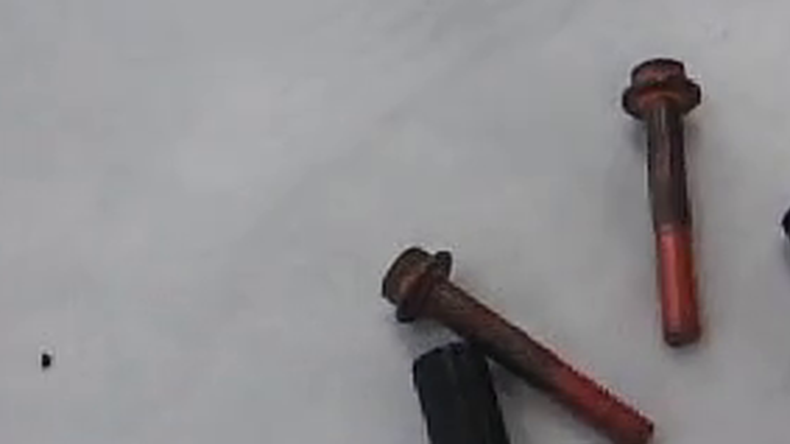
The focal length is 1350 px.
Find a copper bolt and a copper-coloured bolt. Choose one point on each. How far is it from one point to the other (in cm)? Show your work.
Copper bolt: at (657, 93), depth ~ 33.9 cm
Copper-coloured bolt: at (422, 289), depth ~ 32.3 cm
Gap in the image plane ~ 7.5 cm
Depth gap = 33.9 - 32.3 = 1.6 cm
Total distance = sqrt(gap in the image plane**2 + depth gap**2) = sqrt(7.5**2 + 1.6**2) = 7.7 cm
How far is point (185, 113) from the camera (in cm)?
35.4
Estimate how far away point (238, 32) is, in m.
0.363
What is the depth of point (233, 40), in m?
0.362
